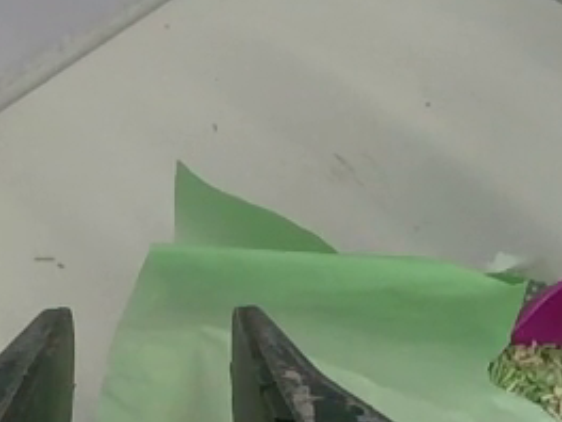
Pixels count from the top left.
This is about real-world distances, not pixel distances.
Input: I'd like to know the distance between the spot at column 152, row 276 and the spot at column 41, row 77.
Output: roughly 49.8 cm
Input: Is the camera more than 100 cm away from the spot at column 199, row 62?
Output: no
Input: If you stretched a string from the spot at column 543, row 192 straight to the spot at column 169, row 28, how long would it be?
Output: roughly 33.4 cm
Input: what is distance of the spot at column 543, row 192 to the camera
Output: roughly 64.0 cm
